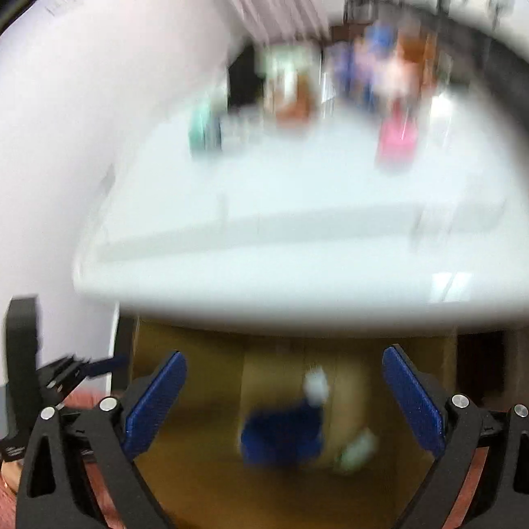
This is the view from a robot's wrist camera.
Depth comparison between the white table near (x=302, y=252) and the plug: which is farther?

The plug.

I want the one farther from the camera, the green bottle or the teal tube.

The green bottle.

